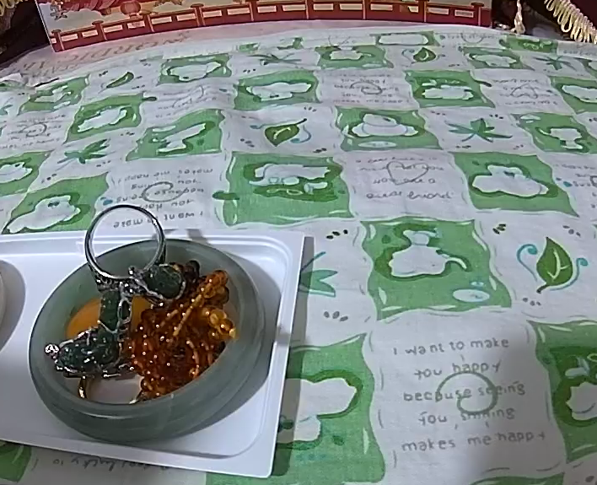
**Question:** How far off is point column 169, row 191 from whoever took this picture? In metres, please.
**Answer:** 0.199

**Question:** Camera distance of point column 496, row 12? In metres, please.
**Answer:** 0.398

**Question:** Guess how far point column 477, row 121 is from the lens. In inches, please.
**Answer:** 9.6

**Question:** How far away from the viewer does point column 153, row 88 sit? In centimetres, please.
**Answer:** 29.0

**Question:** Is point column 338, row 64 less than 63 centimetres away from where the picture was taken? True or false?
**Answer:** True

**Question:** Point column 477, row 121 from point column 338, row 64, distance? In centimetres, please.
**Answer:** 9.5

